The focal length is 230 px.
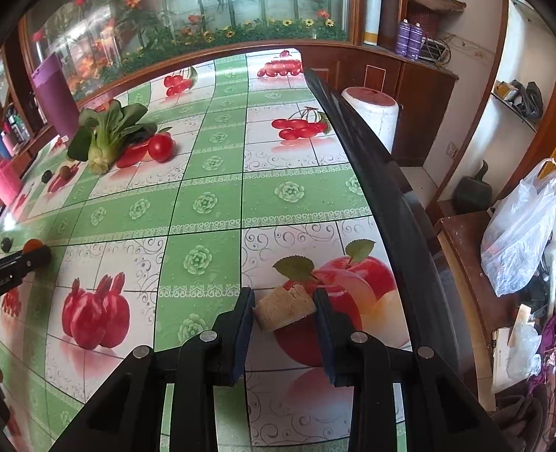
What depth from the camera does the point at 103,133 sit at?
8.20 inches

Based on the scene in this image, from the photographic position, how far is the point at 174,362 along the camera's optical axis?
63 millimetres

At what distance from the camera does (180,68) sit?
0.793m

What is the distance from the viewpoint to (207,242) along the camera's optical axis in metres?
0.152

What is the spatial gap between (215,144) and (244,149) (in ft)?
0.121

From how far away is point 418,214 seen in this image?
0.499 ft

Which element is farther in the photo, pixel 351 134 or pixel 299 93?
pixel 299 93

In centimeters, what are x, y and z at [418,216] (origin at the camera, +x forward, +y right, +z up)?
(15.1, 10.9, 0.9)

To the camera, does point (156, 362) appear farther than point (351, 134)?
No

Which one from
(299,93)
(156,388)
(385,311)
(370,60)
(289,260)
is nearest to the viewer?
(156,388)

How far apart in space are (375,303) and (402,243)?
48 mm

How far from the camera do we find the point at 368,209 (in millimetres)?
158

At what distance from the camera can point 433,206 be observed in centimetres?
99.9

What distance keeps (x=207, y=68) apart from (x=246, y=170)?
0.942ft

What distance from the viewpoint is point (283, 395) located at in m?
0.094

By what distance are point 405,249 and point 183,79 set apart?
43.2 cm

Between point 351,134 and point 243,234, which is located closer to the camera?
point 243,234

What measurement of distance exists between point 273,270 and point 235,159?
0.119m

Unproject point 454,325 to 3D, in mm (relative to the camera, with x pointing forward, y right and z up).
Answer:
(102, 114, -62)

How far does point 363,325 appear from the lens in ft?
0.370

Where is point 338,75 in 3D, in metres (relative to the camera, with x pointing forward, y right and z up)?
(0.930, 0.300, 0.766)

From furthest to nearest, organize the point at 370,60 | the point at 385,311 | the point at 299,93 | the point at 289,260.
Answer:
the point at 370,60 → the point at 299,93 → the point at 289,260 → the point at 385,311

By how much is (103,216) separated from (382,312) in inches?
9.83
